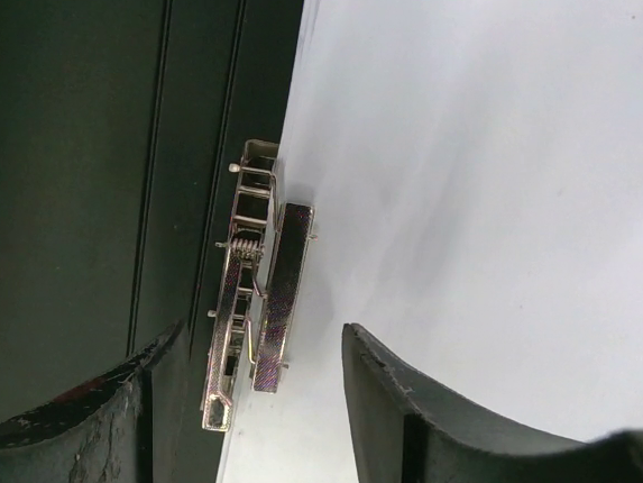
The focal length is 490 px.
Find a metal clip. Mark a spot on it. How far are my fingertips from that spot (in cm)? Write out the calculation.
Where the fingertips would meet: pixel (264, 332), depth ~ 14.9 cm
Metal clip: pixel (258, 210), depth ~ 15.5 cm
Ahead = object depth - fingertip depth = 15.5 - 14.9 = 0.6 cm
Right of the fingertips ~ -0.2 cm
Down from the fingertips ~ -3.8 cm
Total distance = sqrt(ahead**2 + right**2 + down**2) = sqrt(0.6**2 + (-0.2)**2 + (-3.8)**2) = 3.9 cm
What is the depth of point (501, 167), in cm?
15.6
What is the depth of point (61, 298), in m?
0.16
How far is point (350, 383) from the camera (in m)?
0.13
